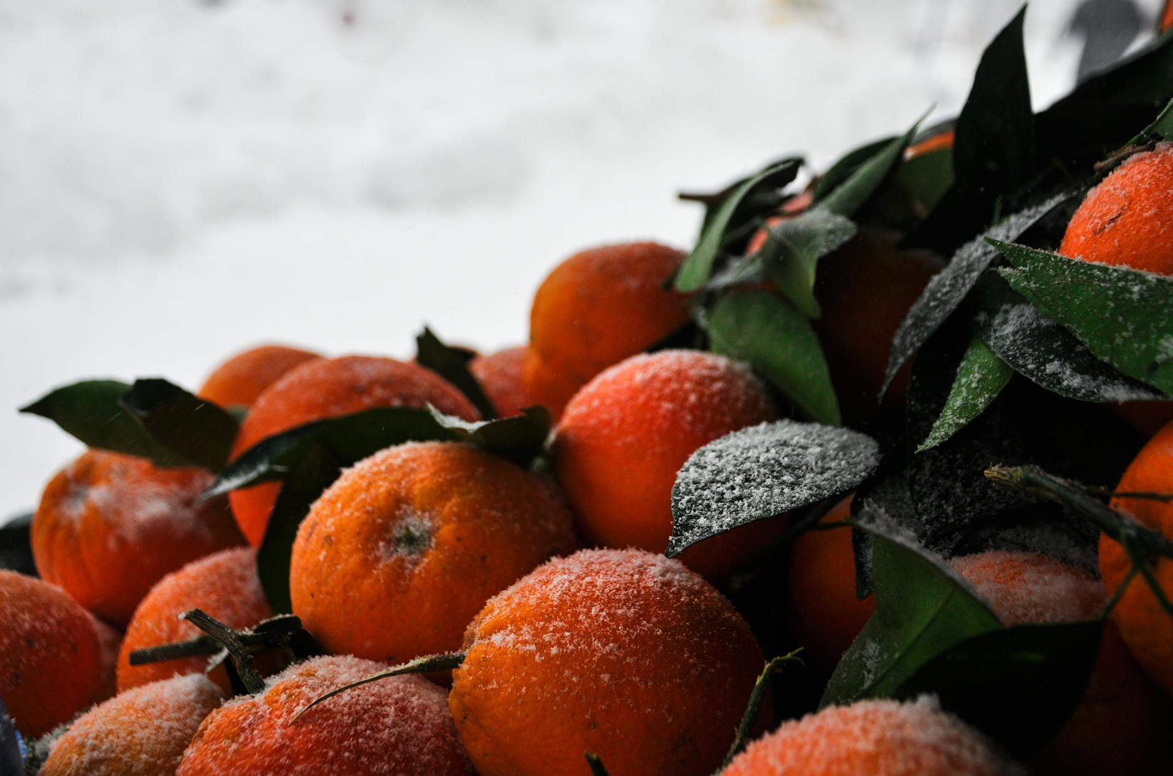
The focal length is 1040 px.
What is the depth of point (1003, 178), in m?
0.348
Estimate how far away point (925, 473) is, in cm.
28.2
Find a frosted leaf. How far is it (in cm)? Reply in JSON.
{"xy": [764, 476], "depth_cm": 27.7}
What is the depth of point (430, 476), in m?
0.316
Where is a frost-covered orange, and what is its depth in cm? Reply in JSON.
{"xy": [419, 548], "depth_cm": 30.2}
